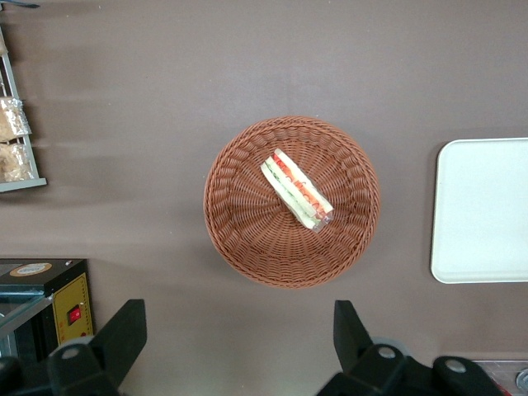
Operator: left or right of the gripper, the sandwich at (297, 189)?
Robot: right
Operator: Is the round reddish-brown wicker basket at (239, 231) sitting left or right of the fingertips?
Robot: left
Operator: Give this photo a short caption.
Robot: Wrapped food on a woven surface
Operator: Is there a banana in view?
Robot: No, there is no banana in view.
Operator: What distance separates the sandwich at (297, 189) from the camera (centimeters)?
Robot: 48.7
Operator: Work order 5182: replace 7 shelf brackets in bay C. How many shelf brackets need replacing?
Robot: The work order calls for 7 shelf brackets to be replaced.
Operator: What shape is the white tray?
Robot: Rectangular with rounded corners
